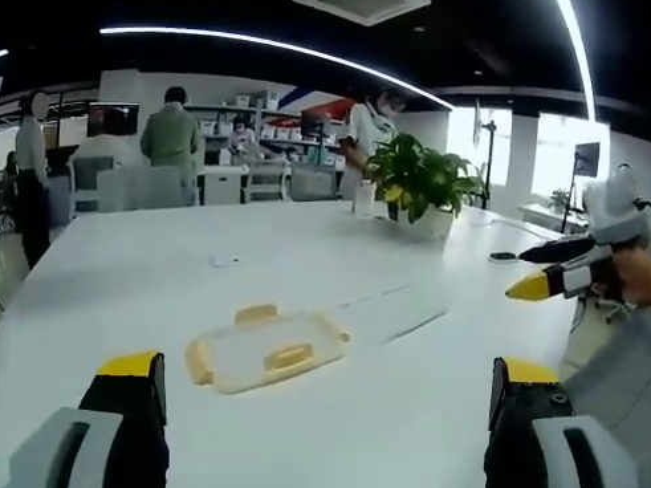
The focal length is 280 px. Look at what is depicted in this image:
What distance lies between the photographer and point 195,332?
1.120 ft

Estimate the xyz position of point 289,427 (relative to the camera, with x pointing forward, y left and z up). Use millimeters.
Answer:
(224, 34, -174)

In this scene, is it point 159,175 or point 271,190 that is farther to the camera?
point 271,190

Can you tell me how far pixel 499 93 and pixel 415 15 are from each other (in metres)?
3.310

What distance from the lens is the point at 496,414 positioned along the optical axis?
72 millimetres

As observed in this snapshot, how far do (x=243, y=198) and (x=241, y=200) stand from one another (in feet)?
0.111

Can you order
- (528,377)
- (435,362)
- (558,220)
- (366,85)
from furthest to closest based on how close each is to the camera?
(366,85)
(558,220)
(435,362)
(528,377)

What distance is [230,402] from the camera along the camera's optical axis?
0.794 ft

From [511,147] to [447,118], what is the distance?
1.853 m

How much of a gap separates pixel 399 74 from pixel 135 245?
5.904 meters

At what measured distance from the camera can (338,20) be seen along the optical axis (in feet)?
9.617

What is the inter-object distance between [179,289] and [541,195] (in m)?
5.934

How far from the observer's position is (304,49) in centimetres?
370.1

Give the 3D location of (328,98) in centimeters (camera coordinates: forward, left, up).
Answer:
(621.0, -5.5, 352.8)

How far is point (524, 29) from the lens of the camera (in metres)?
1.943

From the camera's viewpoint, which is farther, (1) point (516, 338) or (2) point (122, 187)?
(2) point (122, 187)

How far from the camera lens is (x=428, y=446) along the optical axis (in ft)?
0.664

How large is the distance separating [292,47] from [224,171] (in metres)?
2.505

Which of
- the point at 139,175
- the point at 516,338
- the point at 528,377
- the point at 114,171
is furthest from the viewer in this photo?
the point at 139,175

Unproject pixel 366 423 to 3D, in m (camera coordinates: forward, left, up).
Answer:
(0.234, -0.039, -0.178)

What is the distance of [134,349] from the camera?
0.277 meters

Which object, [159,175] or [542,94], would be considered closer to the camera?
[159,175]

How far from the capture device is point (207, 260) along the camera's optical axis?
0.572 m
